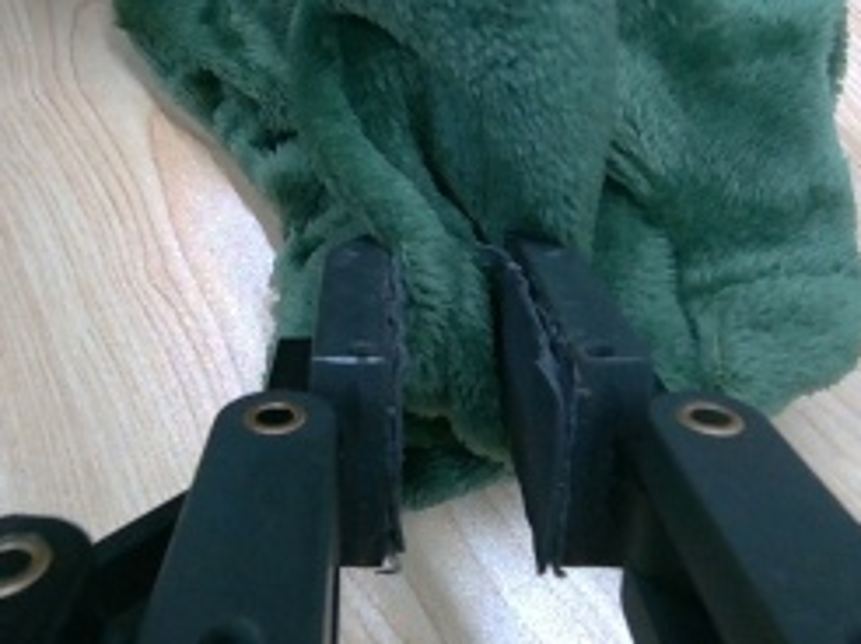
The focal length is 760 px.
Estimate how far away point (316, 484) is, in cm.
6.0
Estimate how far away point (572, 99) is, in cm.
9.7
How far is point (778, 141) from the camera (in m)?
0.124
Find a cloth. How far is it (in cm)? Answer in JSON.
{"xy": [516, 57], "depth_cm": 9.5}
